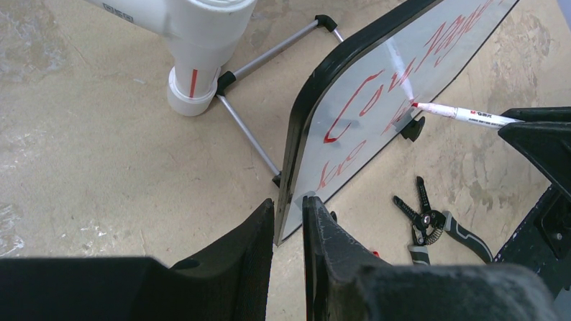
Need to know: does aligning with the white marker located at x=492, y=121 require a leftward move of the jaws? Format: JSON -> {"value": false}
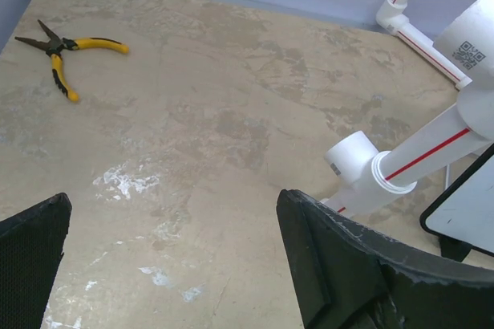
Need to know: does aligning with the QR code located at x=468, y=55 require a leftward move of the jaws? Format: JSON -> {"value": false}
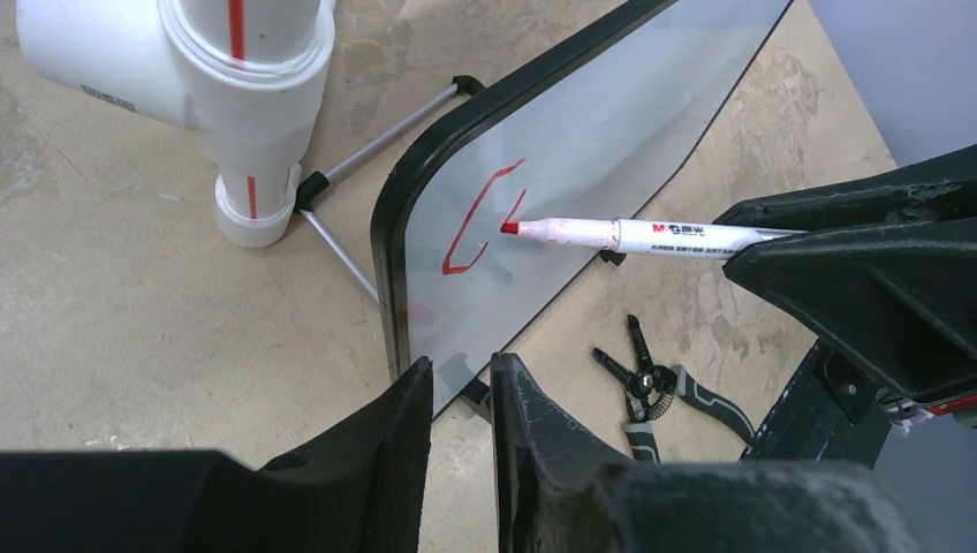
Need to know: does aligning with the whiteboard located at x=575, y=156 require a leftward move of the jaws? Format: JSON -> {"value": false}
